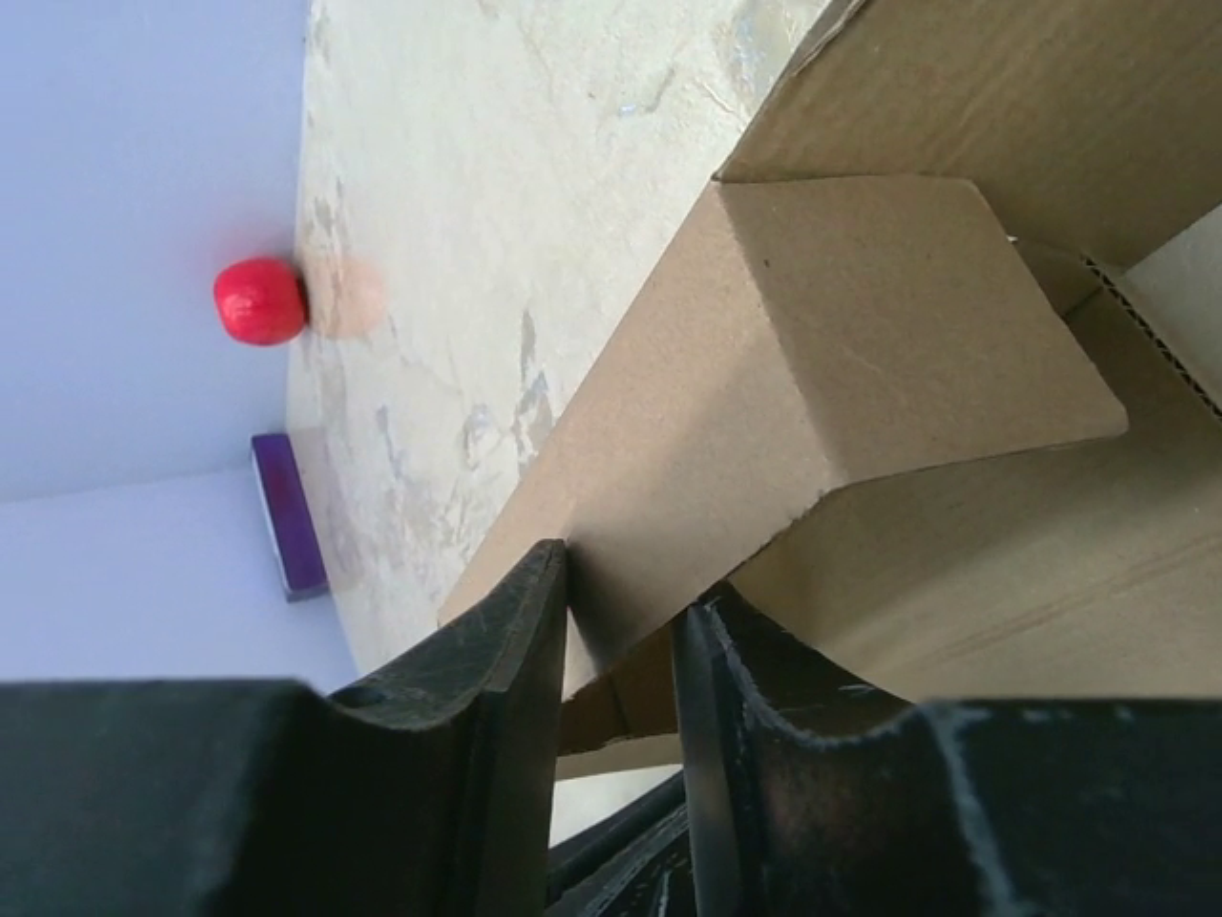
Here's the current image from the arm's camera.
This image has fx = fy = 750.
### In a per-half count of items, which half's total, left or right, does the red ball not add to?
Right.

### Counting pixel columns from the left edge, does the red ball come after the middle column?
No.

